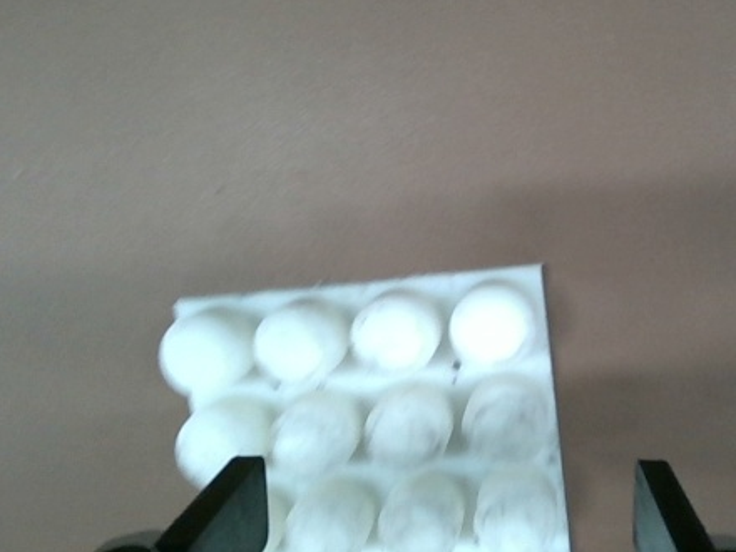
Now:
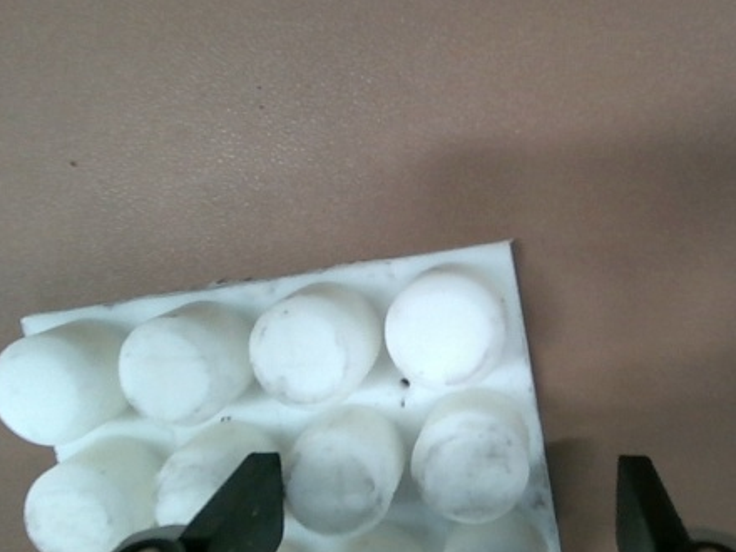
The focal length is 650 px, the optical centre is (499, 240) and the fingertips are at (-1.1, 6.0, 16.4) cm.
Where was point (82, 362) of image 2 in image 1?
[229, 336]
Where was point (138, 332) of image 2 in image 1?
[271, 317]
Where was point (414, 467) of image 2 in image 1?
[464, 424]
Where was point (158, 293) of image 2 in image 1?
[278, 289]
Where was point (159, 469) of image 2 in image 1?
[278, 417]
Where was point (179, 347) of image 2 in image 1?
[301, 329]
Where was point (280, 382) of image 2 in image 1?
[372, 358]
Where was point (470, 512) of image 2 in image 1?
[504, 458]
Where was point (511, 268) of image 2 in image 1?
[540, 284]
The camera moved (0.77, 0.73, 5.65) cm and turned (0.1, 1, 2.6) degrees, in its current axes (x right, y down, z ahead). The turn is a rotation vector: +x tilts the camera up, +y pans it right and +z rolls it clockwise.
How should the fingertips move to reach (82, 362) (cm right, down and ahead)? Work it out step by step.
Same point in image 1: (229, 336)
Lens distortion: small
Without the rotation = (229, 336) rotated by (-0.1, -1, -2.6) degrees = (220, 350)
Shift in x = 220 - 82 = 138 px
Pixels from centre = 220 - 499 = -279 px
Depth = (focal length × move right - pixels from centre × move ahead) / shift = (650 × 0.77 - (-279) × 5.65) / 138 = (500.5 - (-1576.35)) / 138 = 2076.85 / 138 = 15.0 cm
Right of the camera = (x - centre x) × depth / focal length = (82 - 499) × 15.0 / 650 = -9.6 cm
Down from the camera = (y - centre y) × depth / focal length = (362 - 240) × 15.0 / 650 = 2.8 cm
From the fingertips = (right, down, depth) - fingertips = (-9.6, 2.8, 15.0) - (-1.1, 6.0, 16.4) = (-8.5, -3.2, -1.4) cm
Is that point where the fingertips would close? no
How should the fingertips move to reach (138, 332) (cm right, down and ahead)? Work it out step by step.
Same point in image 1: (271, 317)
Lens distortion: small
Without the rotation = (271, 317) rotated by (-0.1, -1, -2.6) degrees = (262, 329)
Shift in x = 262 - 138 = 124 px
Pixels from centre = 262 - 499 = -237 px
Depth = (focal length × move right - pixels from centre × move ahead) / shift = (650 × 0.77 - (-237) × 5.65) / 124 = (500.5 - (-1339.05)) / 124 = 1839.55 / 124 = 14.8 cm
Right of the camera = (x - centre x) × depth / focal length = (138 - 499) × 14.8 / 650 = -8.2 cm
Down from the camera = (y - centre y) × depth / focal length = (332 - 240) × 14.8 / 650 = 2.1 cm
From the fingertips = (right, down, depth) - fingertips = (-8.2, 2.1, 14.8) - (-1.1, 6.0, 16.4) = (-7.1, -3.9, -1.6) cm
Is that point where the fingertips would close? no
